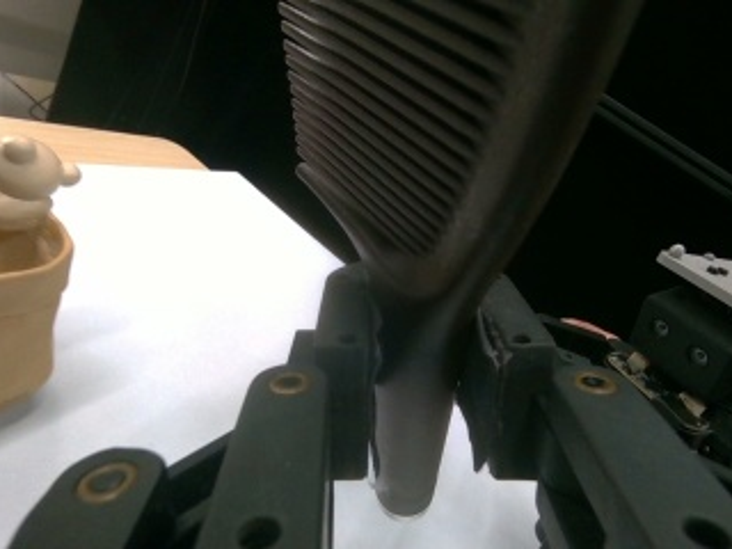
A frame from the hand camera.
Input: From the camera's point of view, is the point at (371, 174) more than 5 inches away?
Output: no
Input: What depth would a depth sensor at the camera report for the point at (552, 303)?
Output: The point at (552, 303) sits about 41.2 inches away.
Input: Compute the depth of the point at (8, 394) in camera coordinates.
Output: The camera is 7.8 inches from the point at (8, 394).
Input: How far would I have to move to get from the point at (552, 303) to the point at (577, 259) in a straight line?
Output: My estimate is 4.1 inches.
Input: I'd like to know which is nearer the camera: the point at (577, 259) or the point at (472, 309).
Output: Going with the point at (472, 309).
Input: If I drew a straight line from the point at (408, 374) to the point at (371, 174), how long would it be?
Output: About 1.5 inches apart.
Input: Estimate, in the real 3D scene, the distance from the point at (728, 239) to the point at (8, 394).
Output: Around 41.6 inches.
